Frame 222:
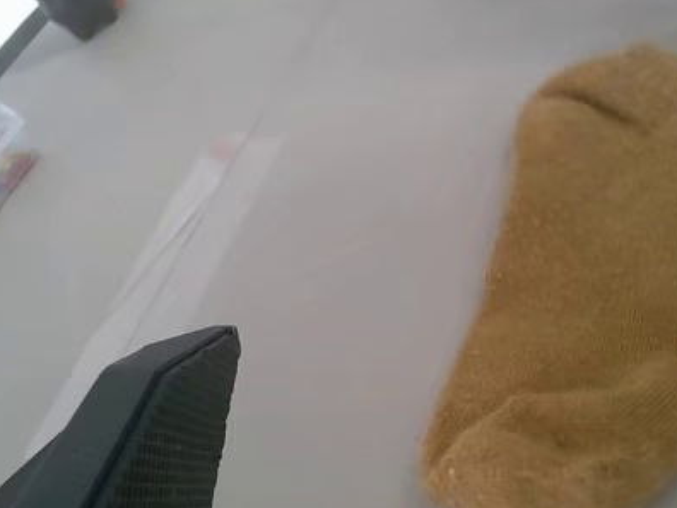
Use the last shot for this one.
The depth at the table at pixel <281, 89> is 34.4cm.
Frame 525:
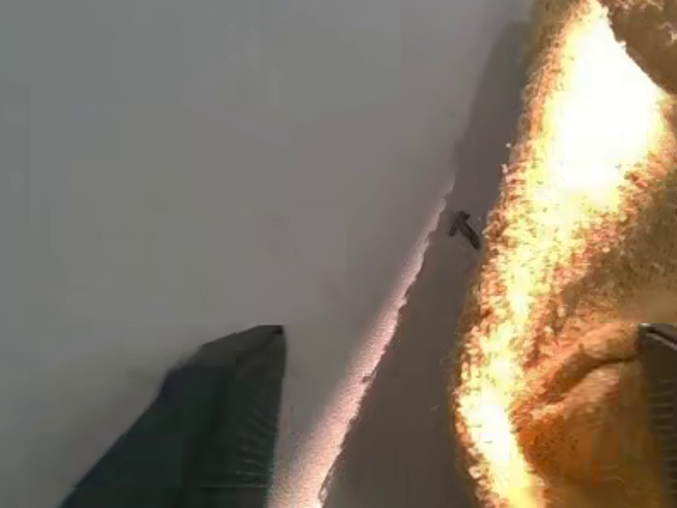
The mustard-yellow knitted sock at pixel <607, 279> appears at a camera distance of 11.4cm.
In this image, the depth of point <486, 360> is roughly 10.1cm.
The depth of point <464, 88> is 14.0cm.
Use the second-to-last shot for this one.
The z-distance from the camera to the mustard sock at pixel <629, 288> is 16.6cm.
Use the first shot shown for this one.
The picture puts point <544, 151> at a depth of 20.9cm.
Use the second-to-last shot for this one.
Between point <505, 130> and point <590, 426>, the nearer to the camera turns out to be point <590, 426>.
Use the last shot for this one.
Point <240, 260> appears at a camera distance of 10.9cm.
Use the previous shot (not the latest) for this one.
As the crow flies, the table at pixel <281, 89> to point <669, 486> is 26.6cm.
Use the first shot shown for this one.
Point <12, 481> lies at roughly 6.5cm from the camera.
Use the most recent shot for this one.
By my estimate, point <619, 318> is 11.1cm from the camera.
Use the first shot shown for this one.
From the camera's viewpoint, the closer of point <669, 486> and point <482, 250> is point <669, 486>.
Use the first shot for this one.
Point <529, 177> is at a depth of 20.6cm.
